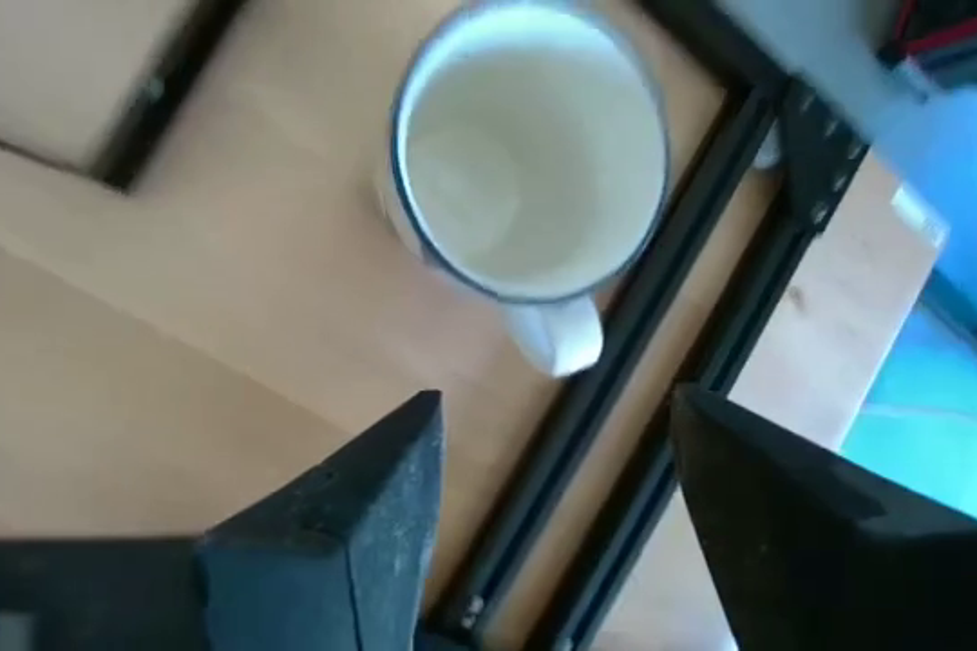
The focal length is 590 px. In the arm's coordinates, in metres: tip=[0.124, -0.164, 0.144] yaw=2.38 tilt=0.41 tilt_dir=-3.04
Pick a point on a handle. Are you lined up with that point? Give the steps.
Handle: at (556, 331)
Where the gripper would land: (423, 350)
Error right in the image ≈ 0.025 m
Error up in the image ≈ 0.013 m
Image right, in the arm's axes = (cos(yaw), sin(yaw)) = (cos(2.38), sin(2.38)) = (-0.724, 0.690)
Image up, in the arm's axes = (-sin(yaw), cos(yaw)) = (-0.690, -0.724)
Move = error right * image right + error up * image up = 0.025 * (-0.724, 0.690) + 0.013 * (-0.690, -0.724) = (-0.027, 0.008) m
Target = tip + move = (0.124, -0.164) + (-0.027, 0.008) = (0.097, -0.156) m
Length of the move = sqrt((-0.027)^2 + 0.008^2) = 0.028 m
Lined up (within 0.02 m)? 0.028 >= 0.02, so no
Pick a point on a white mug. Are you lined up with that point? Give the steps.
White mug: at (523, 174)
Where the gripper would land: (423, 350)
Error right in the image ≈ 0.045 m
Error up in the image ≈ 0.079 m
Image right, in the arm's axes = (cos(yaw), sin(yaw)) = (cos(2.38), sin(2.38)) = (-0.724, 0.690)
Image up, in the arm's axes = (-sin(yaw), cos(yaw)) = (-0.690, -0.724)
Move = error right * image right + error up * image up = 0.045 * (-0.724, 0.690) + 0.079 * (-0.690, -0.724) = (-0.087, -0.026) m
Target = tip + move = (0.124, -0.164) + (-0.087, -0.026) = (0.037, -0.190) m
Length of the move = sqrt((-0.087)^2 + (-0.026)^2) = 0.091 m
Lined up (within 0.02 m)? 0.091 >= 0.02, so no
